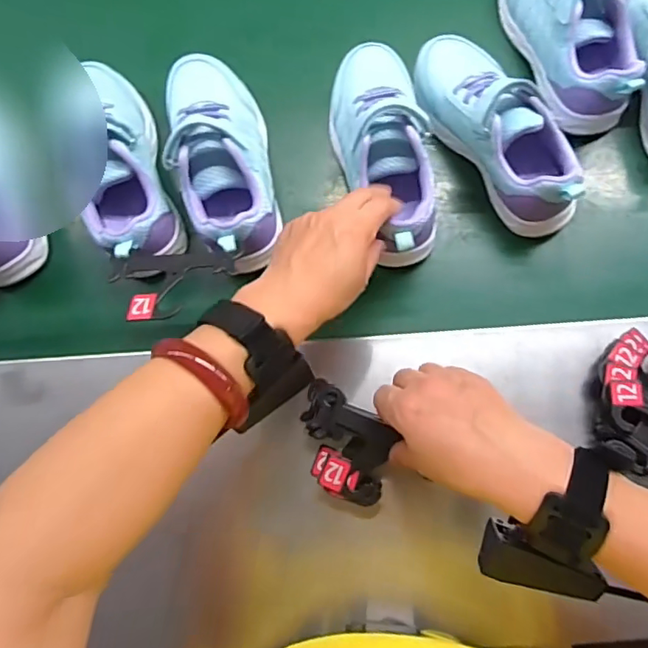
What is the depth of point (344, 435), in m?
0.409
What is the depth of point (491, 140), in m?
0.433
